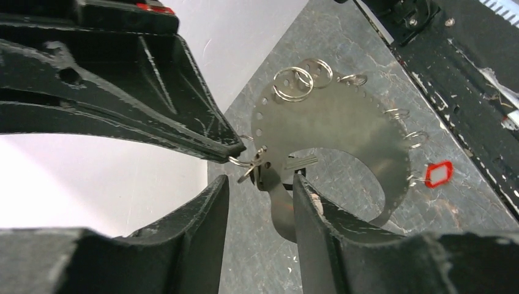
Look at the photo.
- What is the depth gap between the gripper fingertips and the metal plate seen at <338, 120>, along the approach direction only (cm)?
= 3.0
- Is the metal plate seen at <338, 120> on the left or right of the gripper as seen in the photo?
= right
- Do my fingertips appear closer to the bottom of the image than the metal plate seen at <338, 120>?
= yes
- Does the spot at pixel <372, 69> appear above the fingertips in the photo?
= yes
